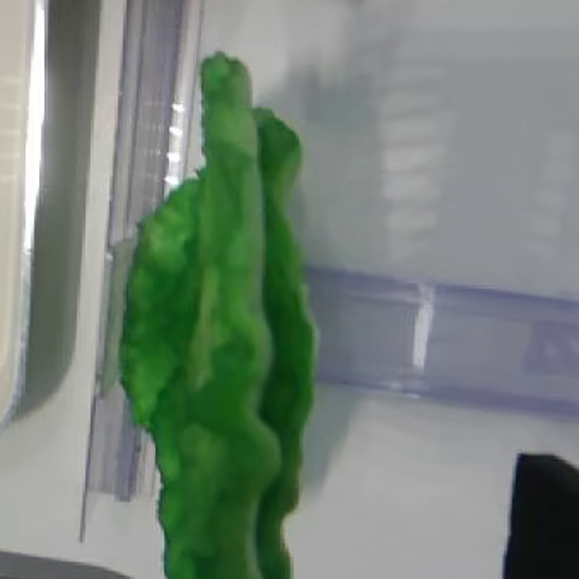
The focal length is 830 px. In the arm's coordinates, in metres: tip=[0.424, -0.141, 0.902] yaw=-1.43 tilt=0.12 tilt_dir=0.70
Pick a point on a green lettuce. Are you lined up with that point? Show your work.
Green lettuce: pixel (212, 450)
Going straight down, the gripper lands at: (241, 510)
Error right in the image ≈ -0.004 m
Error up in the image ≈ 0.010 m
Image right, in the arm's axes = (cos(yaw), sin(yaw)) = (cos(-1.43), sin(-1.43)) = (0.140, -0.990)
Image up, in the arm's axes = (-sin(yaw), cos(yaw)) = (0.990, 0.140)
Move = error right · image right + error up · image up = -0.004 · (0.140, -0.990) + 0.010 · (0.990, 0.140) = (0.009, 0.005) m
New position = tip + move = (0.424, -0.141) + (0.009, 0.005) = (0.433, -0.136) m
Distance to move = √(0.009² + 0.005²) = 0.010 m
Lined up (within 0.02 m)? 0.010 < 0.02, so yes
